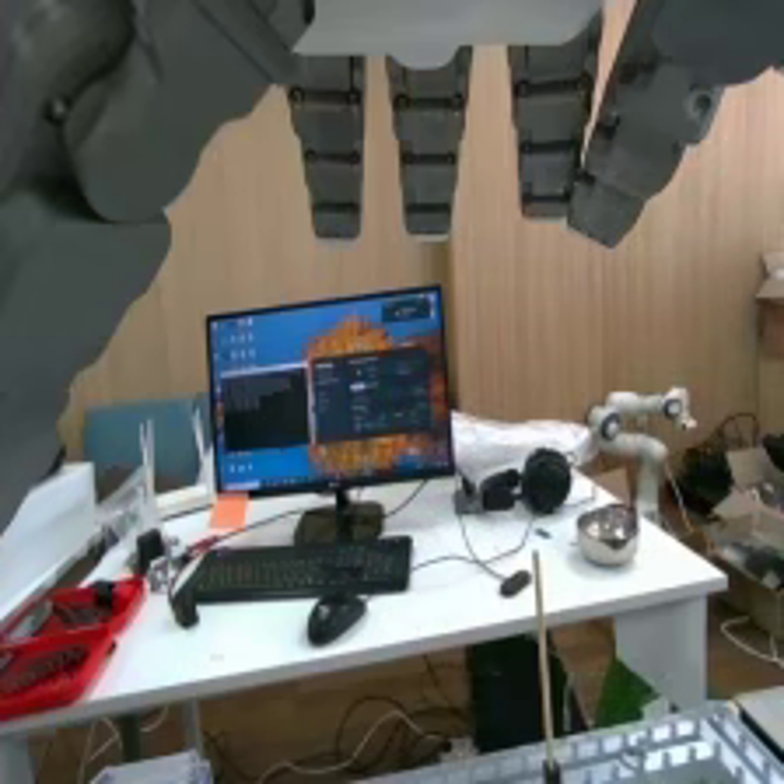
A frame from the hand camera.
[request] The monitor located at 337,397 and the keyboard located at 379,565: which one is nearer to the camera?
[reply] Between the monitor located at 337,397 and the keyboard located at 379,565, the one that comes first in depth is the keyboard.
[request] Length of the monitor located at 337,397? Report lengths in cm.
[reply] At full length, the monitor located at 337,397 measures close to 53.0 cm.
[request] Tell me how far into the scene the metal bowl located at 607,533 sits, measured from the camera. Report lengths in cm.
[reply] From the viewpoint of this photo, the metal bowl located at 607,533 is 85.9 cm away.
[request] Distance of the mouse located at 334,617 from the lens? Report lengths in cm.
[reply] The z-distance from the camera to the mouse located at 334,617 is 75.8 cm.
